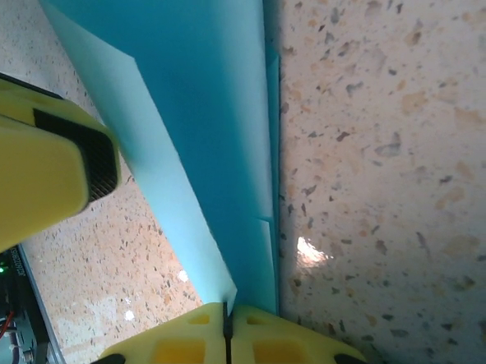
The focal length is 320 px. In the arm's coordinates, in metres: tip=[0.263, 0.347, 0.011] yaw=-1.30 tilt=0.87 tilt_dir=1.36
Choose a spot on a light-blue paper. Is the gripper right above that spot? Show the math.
Light-blue paper: at (174, 73)
Spot straight below the gripper: (241, 314)
Gap right in the image ≈ -0.015 m
Gap up in the image ≈ 0.072 m
Image right, in the arm's axes = (cos(yaw), sin(yaw)) = (cos(-1.30), sin(-1.30)) = (0.267, -0.964)
Image up, in the arm's axes = (-sin(yaw), cos(yaw)) = (0.964, 0.267)
Move = gap right × image right + gap up × image up = -0.015 × (0.267, -0.964) + 0.072 × (0.964, 0.267) = (0.065, 0.034) m
New position = tip + move = (0.263, 0.347) + (0.065, 0.034) = (0.328, 0.381) m
Length of the move = √(0.065² + 0.034²) = 0.073 m
Lined up (within 0.02 m)? 0.073 ≥ 0.02, so no
